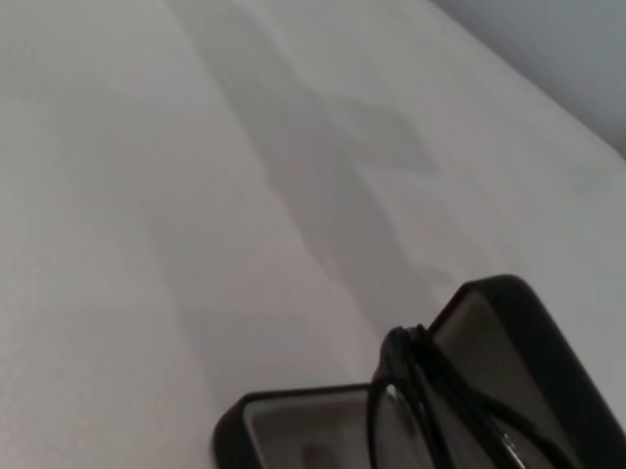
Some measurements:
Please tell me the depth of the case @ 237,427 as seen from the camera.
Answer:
20.5 centimetres.
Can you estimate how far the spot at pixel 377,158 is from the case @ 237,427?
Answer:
18.7 centimetres.
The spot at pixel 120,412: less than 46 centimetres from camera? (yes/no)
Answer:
Yes.
